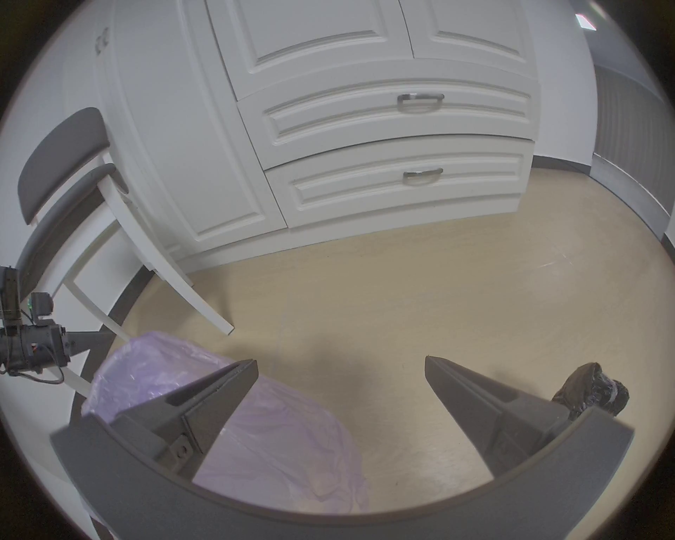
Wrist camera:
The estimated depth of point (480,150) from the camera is 13.9 in.
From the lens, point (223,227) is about 20.8 in away.
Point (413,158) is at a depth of 15.4 in.
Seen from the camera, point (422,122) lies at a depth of 12.7 in.
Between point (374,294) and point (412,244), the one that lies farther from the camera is point (412,244).
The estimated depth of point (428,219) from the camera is 20.6 in.
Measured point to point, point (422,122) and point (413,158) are 3.5 in apart.
